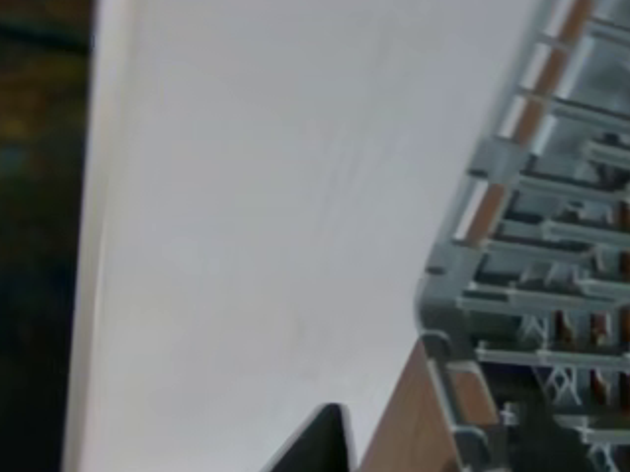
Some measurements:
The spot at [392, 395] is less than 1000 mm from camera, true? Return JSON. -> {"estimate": true}
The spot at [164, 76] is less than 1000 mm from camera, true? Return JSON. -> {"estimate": true}
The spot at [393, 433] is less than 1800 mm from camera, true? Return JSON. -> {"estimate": true}
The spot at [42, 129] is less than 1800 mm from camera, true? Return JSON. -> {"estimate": false}
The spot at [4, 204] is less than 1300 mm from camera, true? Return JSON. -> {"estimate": false}
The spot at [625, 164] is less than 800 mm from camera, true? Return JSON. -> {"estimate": true}
